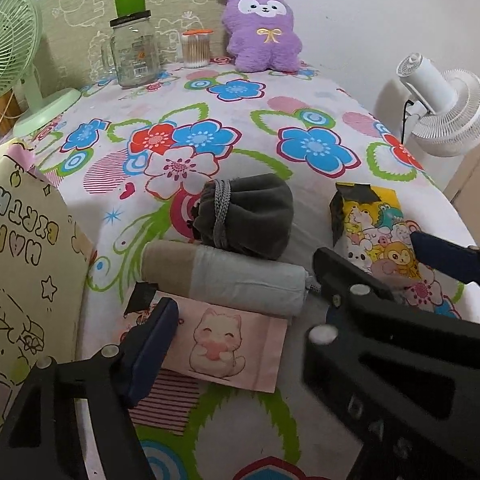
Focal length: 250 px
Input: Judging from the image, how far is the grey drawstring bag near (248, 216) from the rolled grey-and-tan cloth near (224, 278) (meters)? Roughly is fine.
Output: Around 0.03 meters.
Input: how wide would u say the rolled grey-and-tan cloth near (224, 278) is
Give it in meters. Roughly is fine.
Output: Around 0.03 meters.
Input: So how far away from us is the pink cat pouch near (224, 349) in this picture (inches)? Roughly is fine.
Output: Around 4 inches.
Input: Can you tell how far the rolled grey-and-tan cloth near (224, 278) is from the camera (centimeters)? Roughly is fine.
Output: Around 13 centimeters.
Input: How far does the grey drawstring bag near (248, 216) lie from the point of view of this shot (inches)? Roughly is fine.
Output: Around 5 inches.
